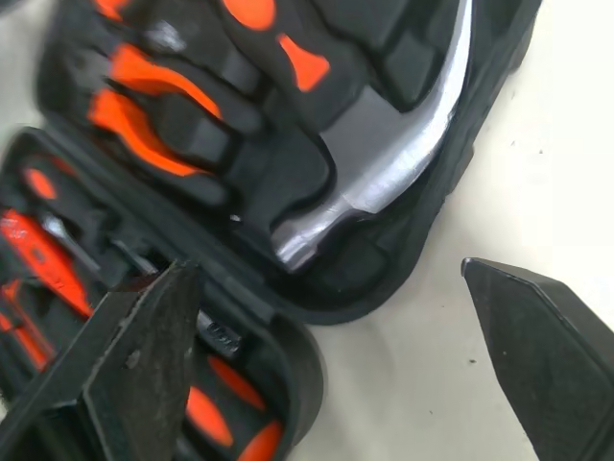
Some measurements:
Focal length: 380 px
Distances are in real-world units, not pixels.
Point (349, 233) and point (175, 130) sit about 10.0cm from each other.
Between point (102, 201) and point (543, 373), the distance is 20.7cm.
Point (349, 233) is at a depth of 13.6cm.
The distance from the camera to point (336, 67) is 13.3cm.
Measured in 3D, the distance from point (336, 67) to point (230, 401) is 13.5cm.
Measured from the camera, the farther of point (175, 130) and point (513, 193) is point (175, 130).
The range from the camera to point (230, 401) is 15.3cm.
